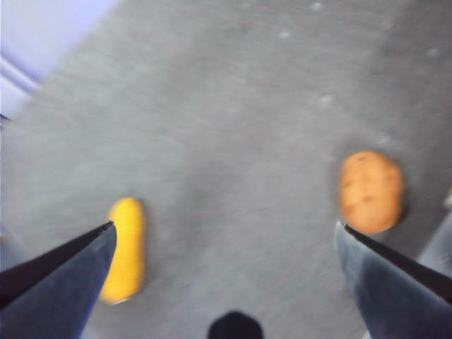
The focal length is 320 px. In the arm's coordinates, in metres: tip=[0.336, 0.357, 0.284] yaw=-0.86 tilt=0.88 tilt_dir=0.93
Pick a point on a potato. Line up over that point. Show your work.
Potato: at (371, 191)
Spot straight below the gripper: (289, 296)
Offset right in the image ≈ 0.096 m
Offset up in the image ≈ 0.095 m
Image right, in the arm's axes = (cos(yaw), sin(yaw)) = (cos(-0.86), sin(-0.86)) = (0.652, -0.758)
Image up, in the arm's axes = (-sin(yaw), cos(yaw)) = (0.758, 0.652)
Move = offset right × image right + offset up × image up = 0.096 × (0.652, -0.758) + 0.095 × (0.758, 0.652) = (0.135, -0.011) m
New position = tip + move = (0.336, 0.357) + (0.135, -0.011) = (0.471, 0.346) m
Distance to move = √(0.135² + (-0.011)²) = 0.135 m
Lined up already (within 0.02 m)? 0.135 ≥ 0.02, so no
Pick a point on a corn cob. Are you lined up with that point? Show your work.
Corn cob: at (126, 248)
Spot straight below the gripper: (289, 296)
Offset right in the image ≈ -0.202 m
Offset up in the image ≈ 0.059 m
Image right, in the arm's axes = (cos(yaw), sin(yaw)) = (cos(-0.86), sin(-0.86)) = (0.652, -0.758)
Image up, in the arm's axes = (-sin(yaw), cos(yaw)) = (0.758, 0.652)
Move = offset right × image right + offset up × image up = -0.202 × (0.652, -0.758) + 0.059 × (0.758, 0.652) = (-0.087, 0.192) m
New position = tip + move = (0.336, 0.357) + (-0.087, 0.192) = (0.249, 0.549) m
Distance to move = √((-0.087)² + 0.192²) = 0.211 m
Lined up (within 0.02 m)? 0.211 ≥ 0.02, so no
